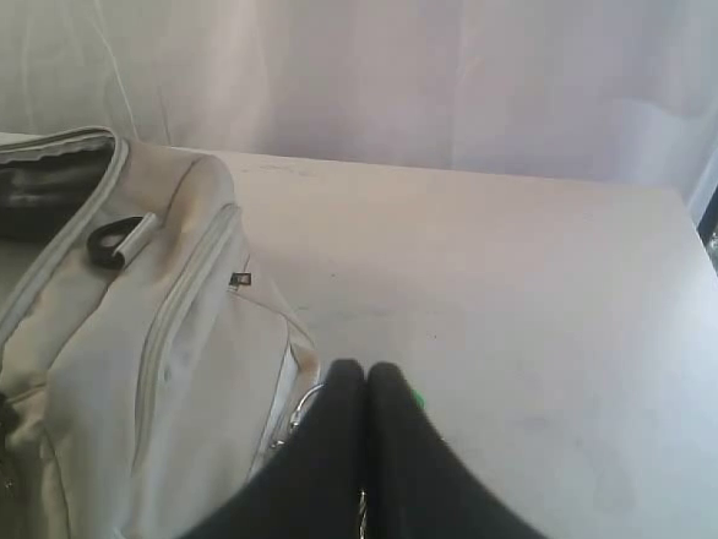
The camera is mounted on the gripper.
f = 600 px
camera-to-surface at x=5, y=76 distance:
83.3 cm
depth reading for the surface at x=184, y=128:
83.4 cm
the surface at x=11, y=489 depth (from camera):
28.6 cm
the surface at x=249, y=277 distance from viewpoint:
50.6 cm
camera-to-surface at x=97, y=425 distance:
26.8 cm
